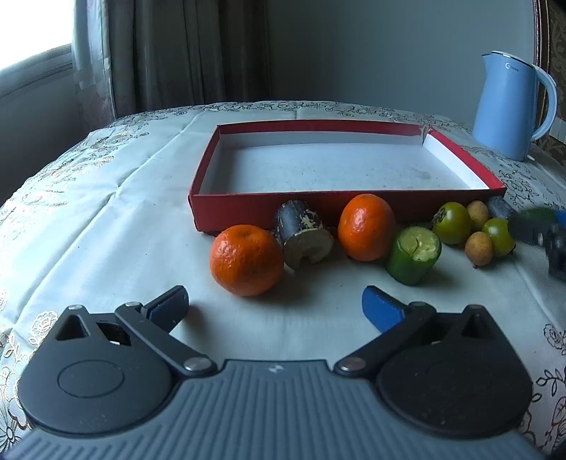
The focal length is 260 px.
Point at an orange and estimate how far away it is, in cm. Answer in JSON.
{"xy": [246, 257], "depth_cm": 14.0}
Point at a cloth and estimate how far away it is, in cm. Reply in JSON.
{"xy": [99, 232], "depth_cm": 20.4}
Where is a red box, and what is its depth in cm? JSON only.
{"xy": [254, 166], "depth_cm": 29.3}
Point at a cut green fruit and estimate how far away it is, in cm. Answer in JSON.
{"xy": [417, 248], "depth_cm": 14.8}
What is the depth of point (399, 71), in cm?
91.3
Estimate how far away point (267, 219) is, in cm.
20.2
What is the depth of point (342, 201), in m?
0.190
